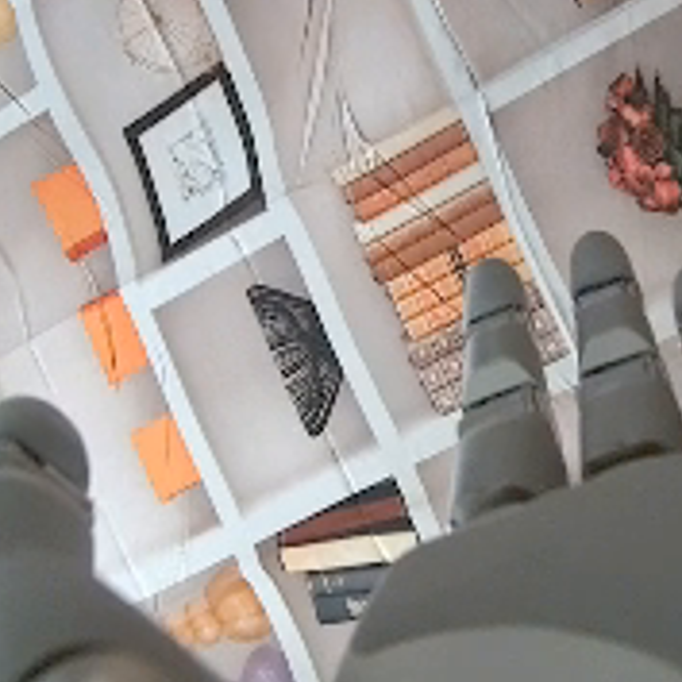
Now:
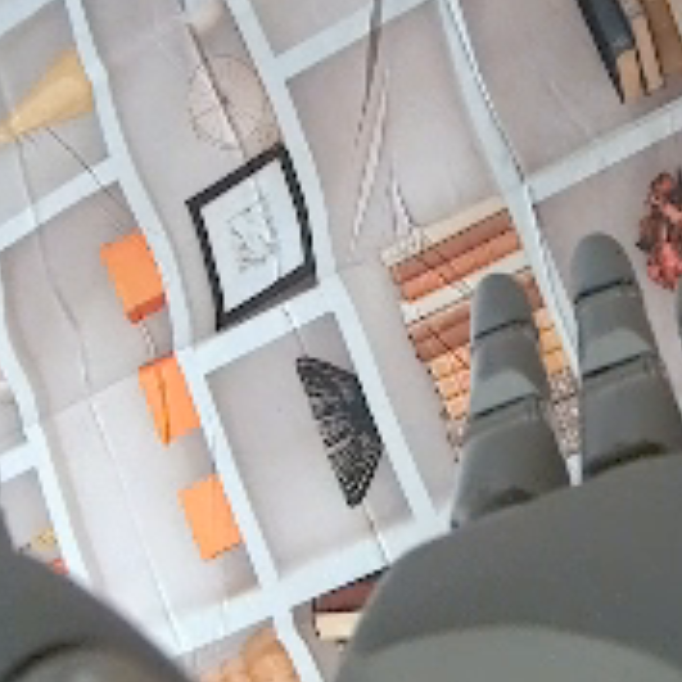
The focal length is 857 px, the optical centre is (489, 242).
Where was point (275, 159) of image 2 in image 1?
[215, 81]
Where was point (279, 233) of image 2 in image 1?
[223, 157]
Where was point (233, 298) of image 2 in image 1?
[178, 229]
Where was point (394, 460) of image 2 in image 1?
[355, 387]
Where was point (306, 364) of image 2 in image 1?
[257, 292]
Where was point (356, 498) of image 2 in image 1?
[317, 428]
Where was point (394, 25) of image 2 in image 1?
out of view
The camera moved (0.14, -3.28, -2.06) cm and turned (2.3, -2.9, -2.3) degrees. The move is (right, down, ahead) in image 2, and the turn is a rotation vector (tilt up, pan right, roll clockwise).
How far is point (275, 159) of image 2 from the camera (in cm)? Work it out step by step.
In image 1: (215, 81)
Lens distortion: small, but non-square pixels can throw off triangulation
Estimated depth ≈ 68.8 cm
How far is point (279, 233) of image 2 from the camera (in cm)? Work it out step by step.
In image 1: (223, 157)
Lens distortion: small, but non-square pixels can throw off triangulation
Estimated depth ≈ 68.1 cm
